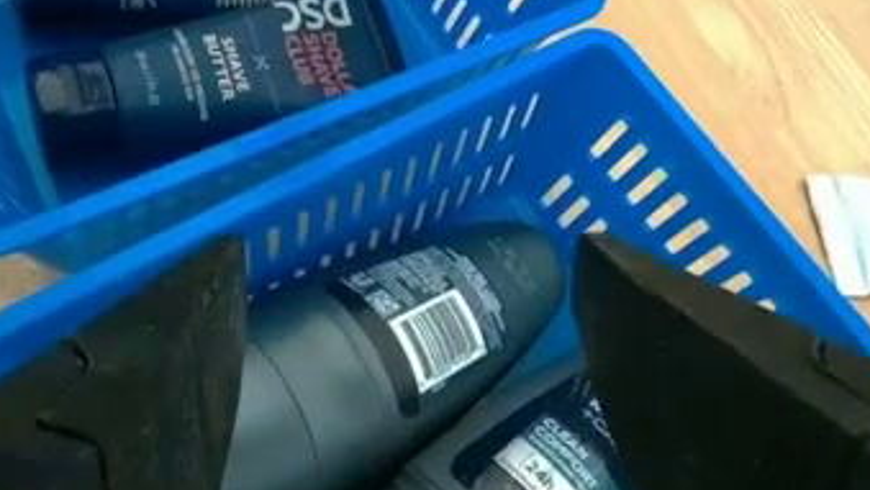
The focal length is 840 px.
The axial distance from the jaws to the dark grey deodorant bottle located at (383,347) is 4.6 centimetres.
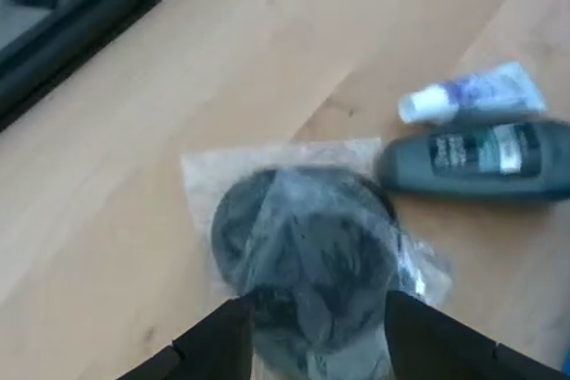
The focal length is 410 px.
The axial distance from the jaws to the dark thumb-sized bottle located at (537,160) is 9.8 centimetres.
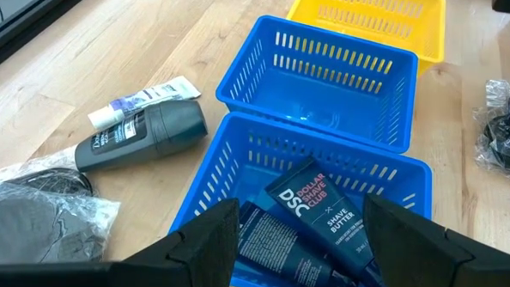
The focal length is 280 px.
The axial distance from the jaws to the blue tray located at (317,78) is 21.7 centimetres.
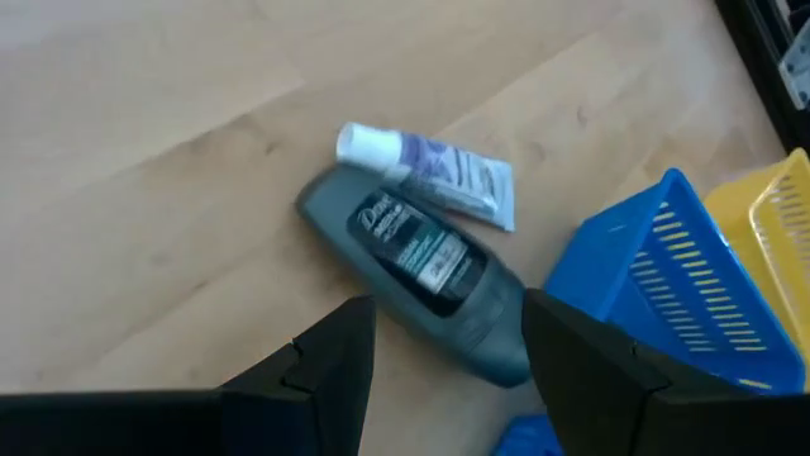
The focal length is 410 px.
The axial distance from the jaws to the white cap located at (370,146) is 6.7 centimetres.
